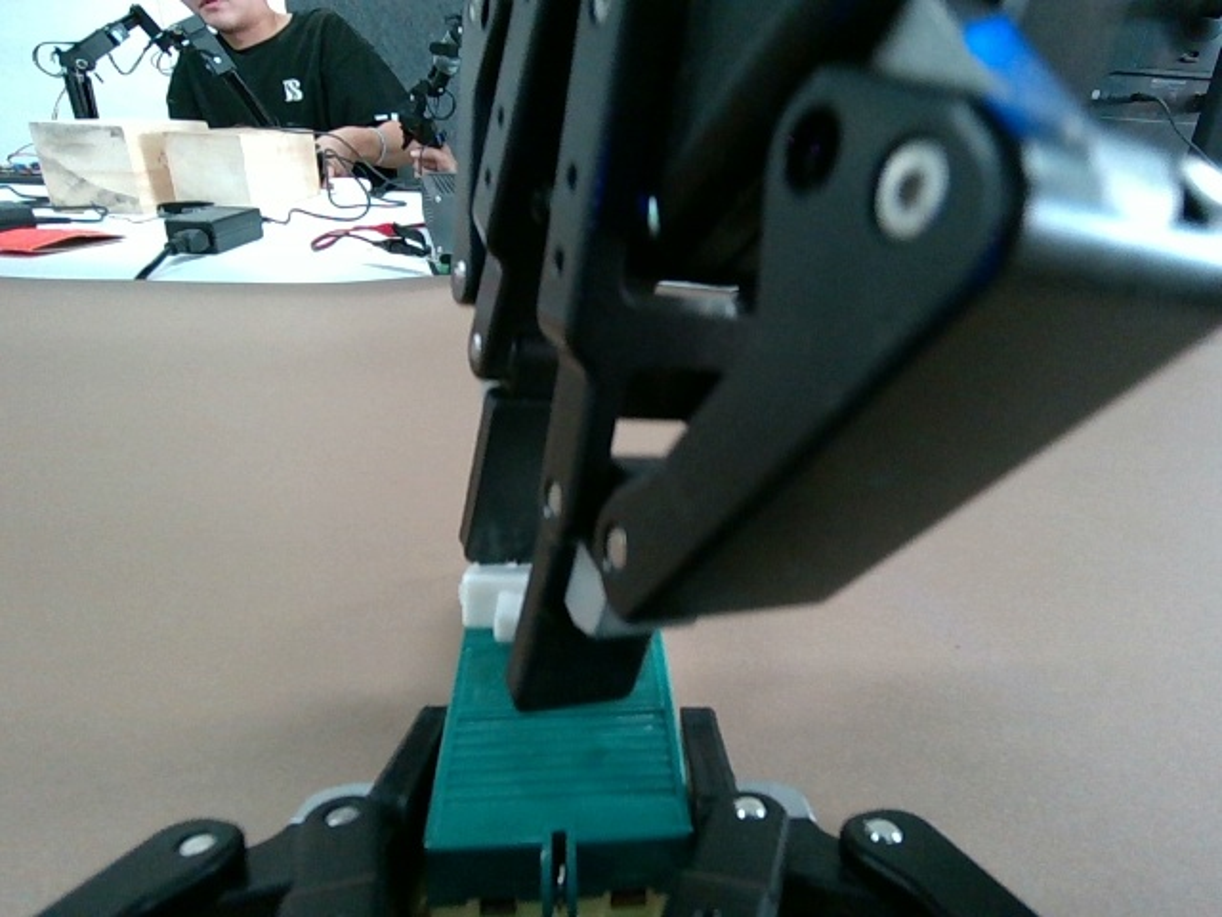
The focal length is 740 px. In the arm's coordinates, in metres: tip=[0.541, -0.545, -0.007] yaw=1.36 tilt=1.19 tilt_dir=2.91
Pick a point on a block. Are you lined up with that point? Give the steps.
Block: pixel (545, 784)
Where the gripper would land, going straight down: (570, 746)
Offset right in the image ≈ -0.002 m
Offset up in the image ≈ -0.034 m
Image right, in the arm's axes = (cos(yaw), sin(yaw)) = (cos(1.36), sin(1.36)) = (0.209, 0.978)
Image up, in the arm's axes = (-sin(yaw), cos(yaw)) = (-0.978, 0.209)
Move = offset right × image right + offset up × image up = -0.002 × (0.209, 0.978) + (-0.034) × (-0.978, 0.209) = (0.033, -0.009) m
Goal = tip + move = (0.541, -0.545) + (0.033, -0.009) = (0.574, -0.554) m
Length of the move = √(0.033² + (-0.009)²) = 0.034 m
Lined up (within 0.02 m)? 0.034 ≥ 0.02, so no
